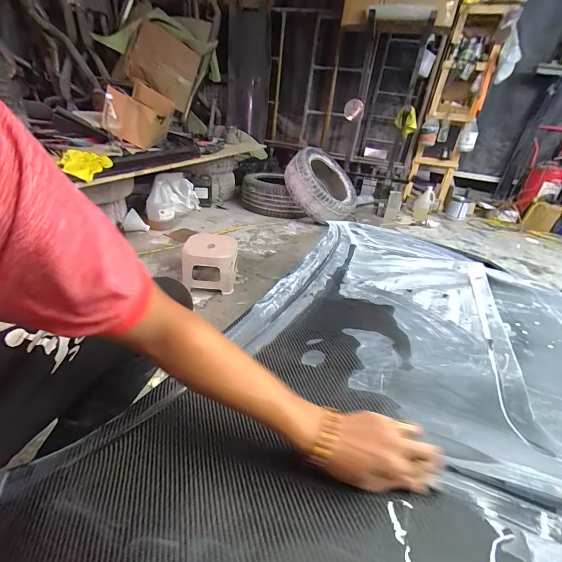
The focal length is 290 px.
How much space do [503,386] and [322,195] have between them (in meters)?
1.757

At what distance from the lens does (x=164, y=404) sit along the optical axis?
1.537ft

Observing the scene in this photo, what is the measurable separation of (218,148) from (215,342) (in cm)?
217.6

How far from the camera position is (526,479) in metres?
0.378

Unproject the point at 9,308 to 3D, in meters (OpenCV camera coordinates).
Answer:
(-0.218, 0.022, 0.234)

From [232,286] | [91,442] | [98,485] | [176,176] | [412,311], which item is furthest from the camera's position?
[176,176]

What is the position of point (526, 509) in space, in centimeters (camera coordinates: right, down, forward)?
(29.6, 27.6, 35.2)

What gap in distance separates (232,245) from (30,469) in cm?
102.5

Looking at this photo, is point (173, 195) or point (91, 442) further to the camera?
point (173, 195)

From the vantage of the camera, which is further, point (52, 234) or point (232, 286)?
point (232, 286)

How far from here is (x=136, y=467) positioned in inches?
15.26

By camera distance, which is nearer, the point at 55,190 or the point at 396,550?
the point at 55,190

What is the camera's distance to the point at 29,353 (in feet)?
1.507

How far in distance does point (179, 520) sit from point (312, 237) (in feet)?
5.726

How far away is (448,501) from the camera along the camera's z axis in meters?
0.347

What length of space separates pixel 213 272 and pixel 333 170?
150.6 cm

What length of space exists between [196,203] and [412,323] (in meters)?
1.817

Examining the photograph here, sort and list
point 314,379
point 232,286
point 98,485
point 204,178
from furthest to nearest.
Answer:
point 204,178 > point 232,286 > point 314,379 > point 98,485

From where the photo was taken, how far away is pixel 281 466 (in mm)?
392

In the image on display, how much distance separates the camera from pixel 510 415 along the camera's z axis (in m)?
0.431

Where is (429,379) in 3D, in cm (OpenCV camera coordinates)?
(24.3, 16.2, 47.8)

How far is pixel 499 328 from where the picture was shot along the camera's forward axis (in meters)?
0.564

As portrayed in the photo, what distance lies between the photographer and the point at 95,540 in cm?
31.9
